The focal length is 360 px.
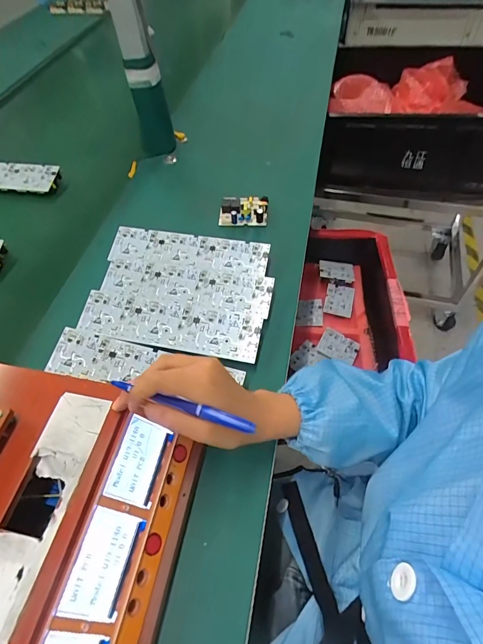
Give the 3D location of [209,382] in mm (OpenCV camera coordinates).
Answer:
(-28, 52, 316)

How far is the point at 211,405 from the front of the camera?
1.009ft

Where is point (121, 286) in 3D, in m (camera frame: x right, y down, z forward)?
(-0.168, -0.050, 0.513)

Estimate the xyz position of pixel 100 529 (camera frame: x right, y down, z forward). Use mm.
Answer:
(-114, 168, 295)

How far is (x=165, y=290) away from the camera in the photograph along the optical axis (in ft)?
1.654

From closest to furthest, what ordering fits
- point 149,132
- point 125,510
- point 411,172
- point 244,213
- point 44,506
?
point 125,510
point 44,506
point 244,213
point 149,132
point 411,172

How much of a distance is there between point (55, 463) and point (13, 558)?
0.070 meters

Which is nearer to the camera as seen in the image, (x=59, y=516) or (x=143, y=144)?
(x=59, y=516)

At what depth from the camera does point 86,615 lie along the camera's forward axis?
0.272 meters

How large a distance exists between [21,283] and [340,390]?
0.519m

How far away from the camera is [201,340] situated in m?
0.458

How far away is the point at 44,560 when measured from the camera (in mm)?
268

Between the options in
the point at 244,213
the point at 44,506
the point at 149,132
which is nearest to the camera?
the point at 44,506

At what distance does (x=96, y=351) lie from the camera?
1.463ft

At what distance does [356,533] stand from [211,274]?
0.366m

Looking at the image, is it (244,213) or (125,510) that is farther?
(244,213)

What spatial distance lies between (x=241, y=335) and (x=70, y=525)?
10.18 inches

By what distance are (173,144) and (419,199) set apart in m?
0.691

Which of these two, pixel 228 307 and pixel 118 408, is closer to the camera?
pixel 118 408

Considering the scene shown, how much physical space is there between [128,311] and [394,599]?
1.315 ft

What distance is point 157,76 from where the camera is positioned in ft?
2.073

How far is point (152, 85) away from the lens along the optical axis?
2.093ft

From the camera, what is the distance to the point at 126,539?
1.007 feet
